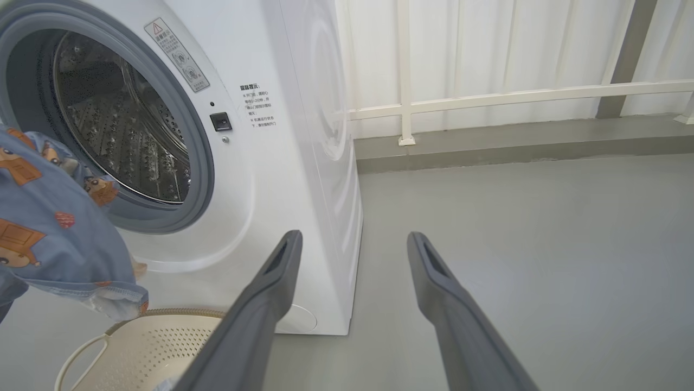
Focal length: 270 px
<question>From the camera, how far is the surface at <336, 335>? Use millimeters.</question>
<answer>525</answer>
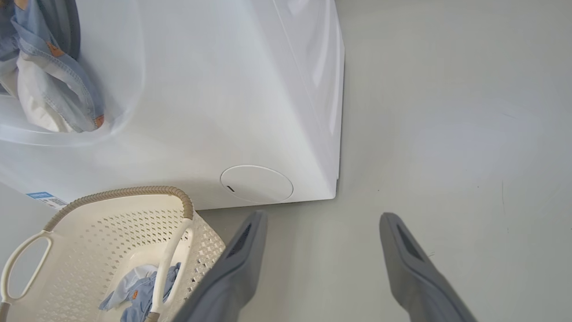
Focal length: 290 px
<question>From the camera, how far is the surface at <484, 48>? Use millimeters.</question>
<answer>492</answer>
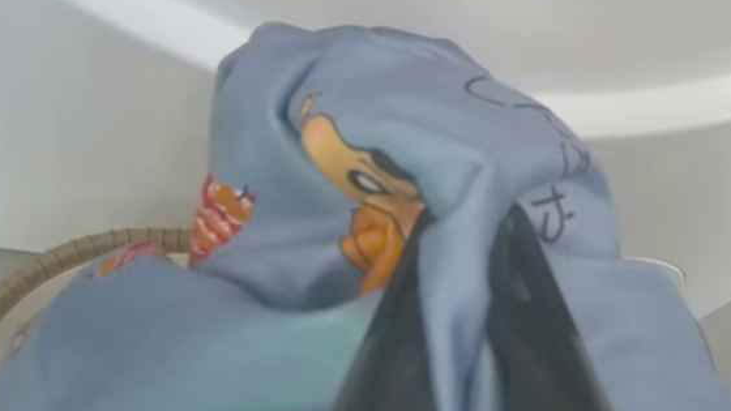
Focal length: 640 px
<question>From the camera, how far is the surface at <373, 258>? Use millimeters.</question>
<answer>106</answer>
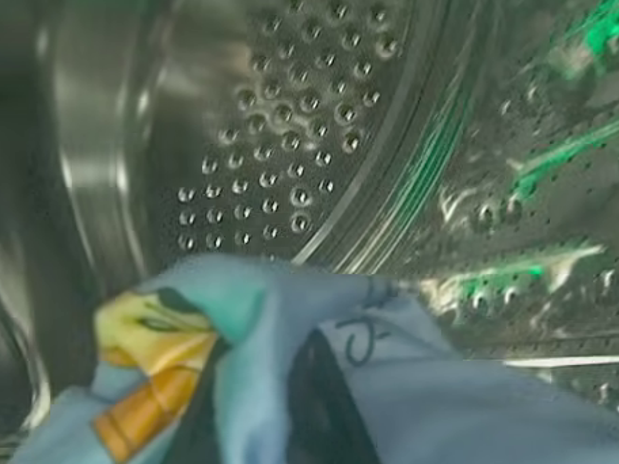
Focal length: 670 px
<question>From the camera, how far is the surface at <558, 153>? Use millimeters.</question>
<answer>277</answer>
